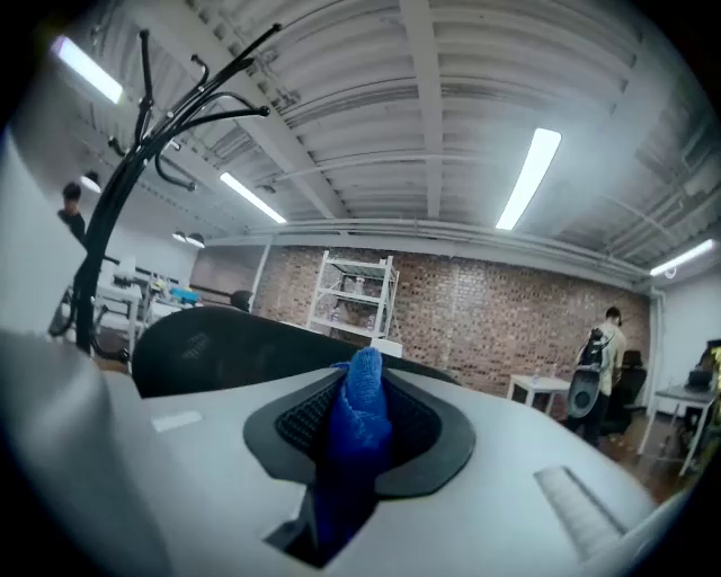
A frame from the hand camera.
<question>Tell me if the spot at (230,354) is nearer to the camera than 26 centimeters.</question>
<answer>yes</answer>
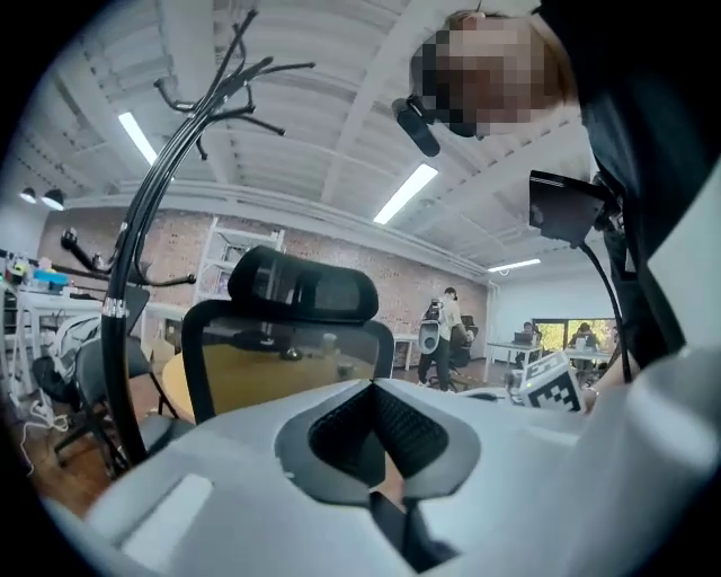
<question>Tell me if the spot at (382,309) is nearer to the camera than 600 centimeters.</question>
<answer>yes</answer>
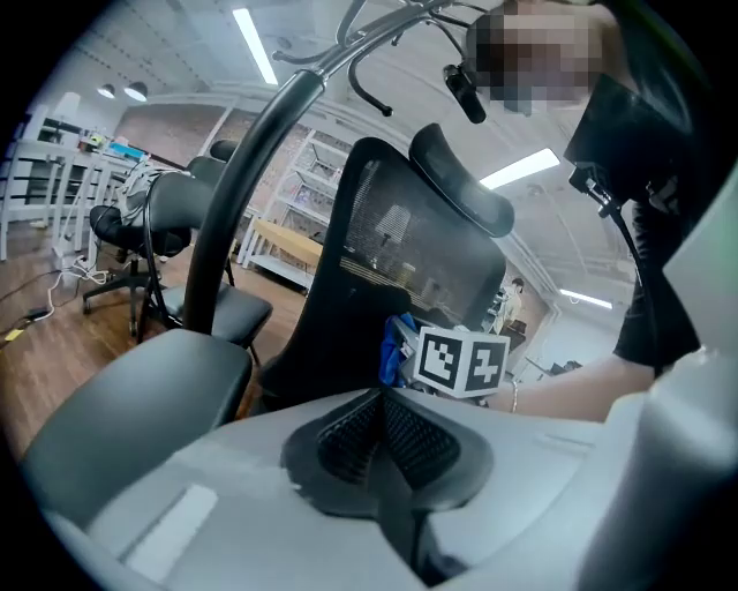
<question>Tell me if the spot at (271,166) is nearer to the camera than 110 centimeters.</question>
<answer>no</answer>
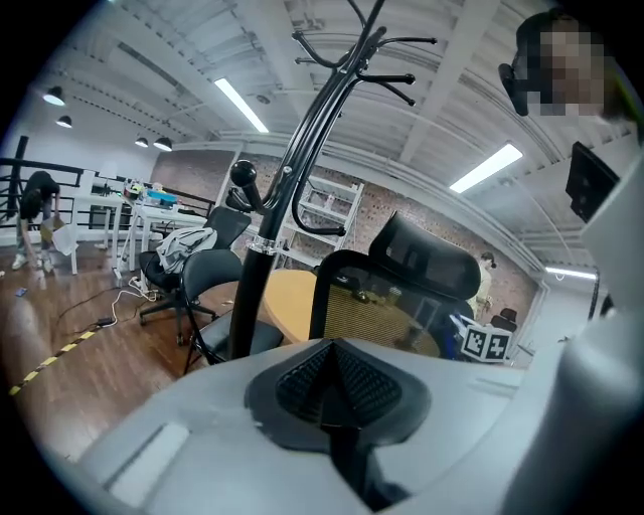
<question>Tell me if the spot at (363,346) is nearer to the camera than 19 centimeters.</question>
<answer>yes</answer>
